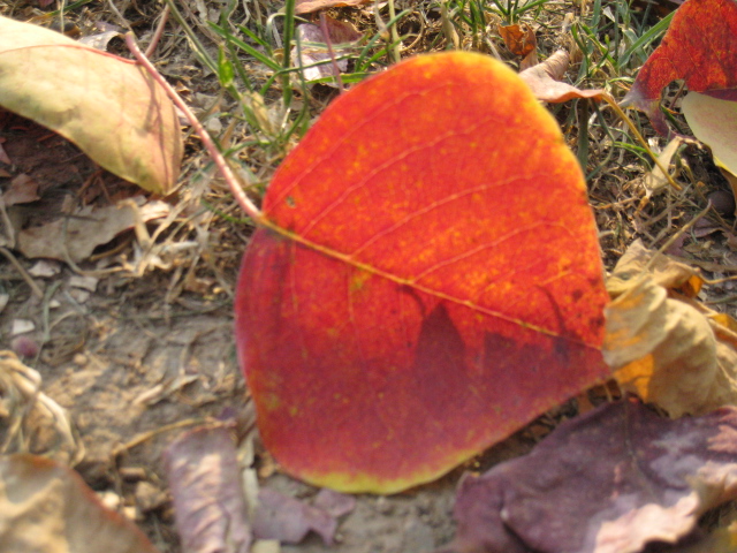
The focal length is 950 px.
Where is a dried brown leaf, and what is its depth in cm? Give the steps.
Pixel: (552, 83)
Edge pixels: (525, 69), (600, 97)
Apparent span = √((600 - 525)² + (97 - 69)²) = 80 px
Actual span ≈ 1.3 cm
Distance = focal length · actual span / apparent span = 950 · 1.3 / 80 = 15.4 cm
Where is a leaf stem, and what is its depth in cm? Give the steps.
Pixel: (199, 131)
Edge pixels: (128, 32), (259, 221)
Apparent span = √((259 - 128)² + (221 - 32)²) = 230 px
Actual span ≈ 3.0 cm
Distance = focal length · actual span / apparent span = 950 · 3.0 / 230 = 12.4 cm
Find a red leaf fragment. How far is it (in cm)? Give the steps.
Pixel: (419, 278)
Edge pixels: (336, 485), (506, 67)
Apparent span = √((506 - 336)² + (485 - 67)²) = 451 px
Actual span ≈ 5.6 cm
Distance = focal length · actual span / apparent span = 950 · 5.6 / 451 = 11.8 cm
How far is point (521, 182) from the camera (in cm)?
11.9
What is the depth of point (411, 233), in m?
0.119
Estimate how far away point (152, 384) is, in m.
0.129
